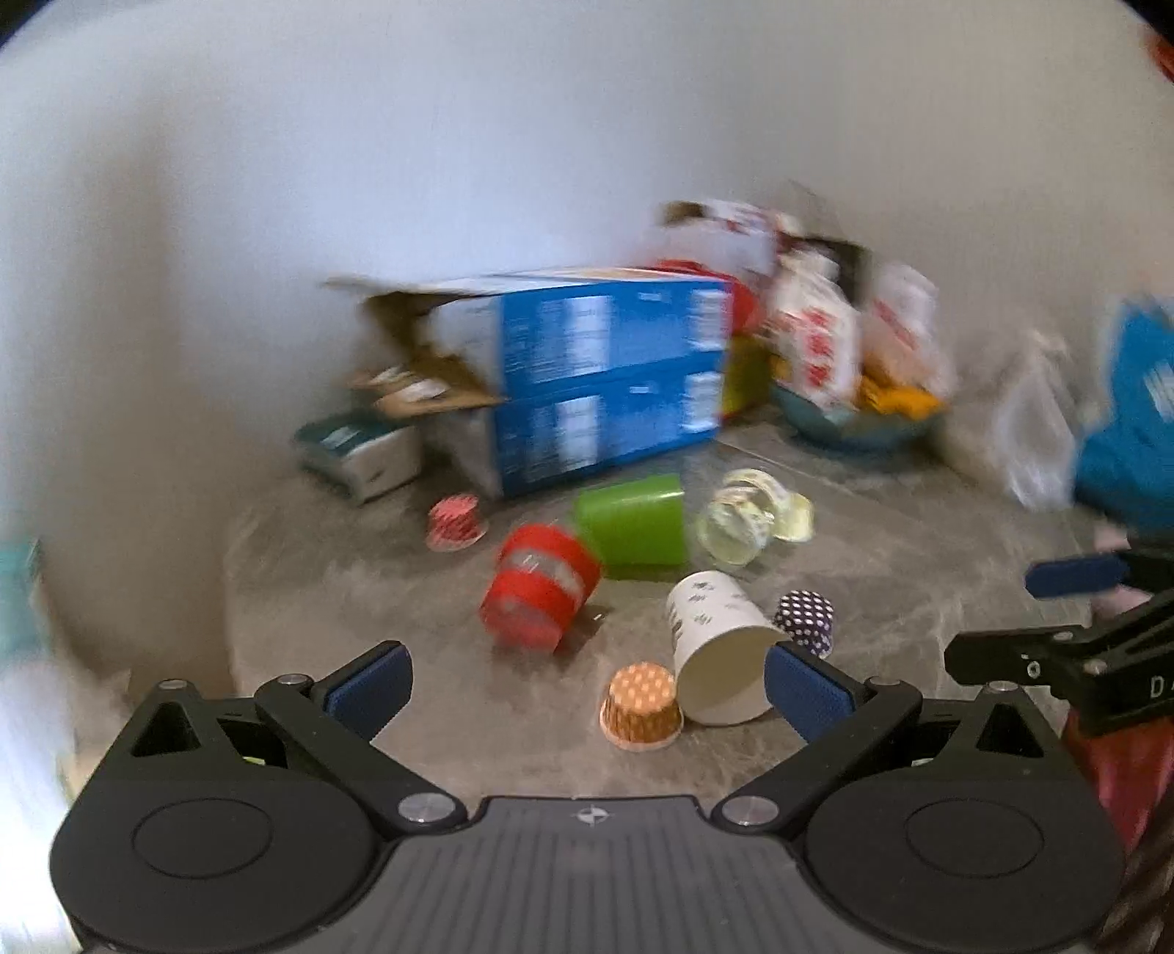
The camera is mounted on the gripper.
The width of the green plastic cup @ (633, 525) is 81 mm.
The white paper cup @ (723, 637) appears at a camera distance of 270 mm.
